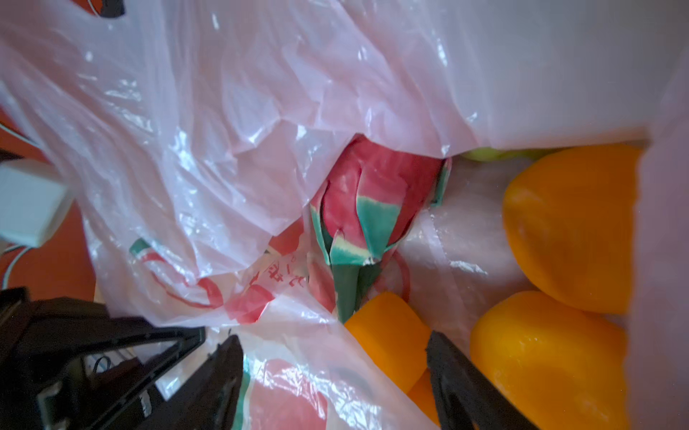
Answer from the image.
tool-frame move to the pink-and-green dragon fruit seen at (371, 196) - Right: 1.6 cm / up: 4.1 cm / forward: 4.8 cm.
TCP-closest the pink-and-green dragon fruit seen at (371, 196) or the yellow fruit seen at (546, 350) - The pink-and-green dragon fruit.
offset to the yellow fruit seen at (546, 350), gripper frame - Right: 10.0 cm / down: 2.1 cm / forward: 1.5 cm.
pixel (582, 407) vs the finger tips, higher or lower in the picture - Lower.
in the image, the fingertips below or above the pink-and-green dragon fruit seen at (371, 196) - Below.
